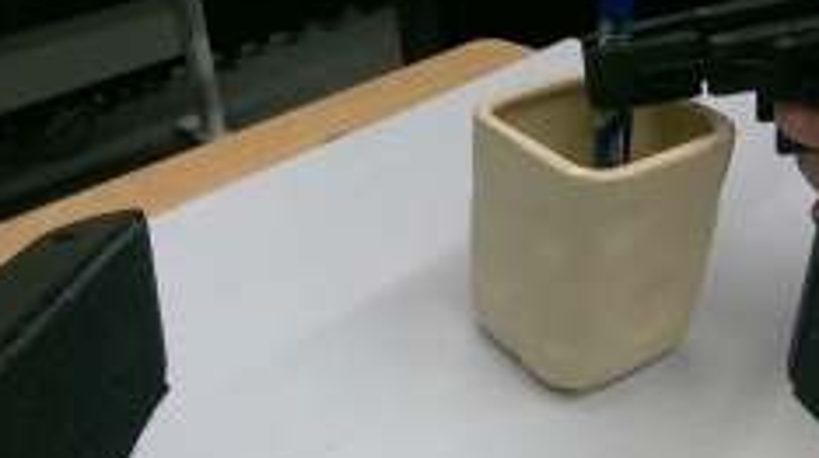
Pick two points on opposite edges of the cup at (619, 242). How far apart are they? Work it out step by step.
True span ~ 9.4 cm
Edges: (475, 213), (704, 260)
Span in the image = sqrt((704 - 475)**2 + (260 - 213)**2) = 234 px
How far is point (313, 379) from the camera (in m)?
0.339
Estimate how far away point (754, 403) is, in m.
0.315
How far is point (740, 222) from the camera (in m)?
0.426
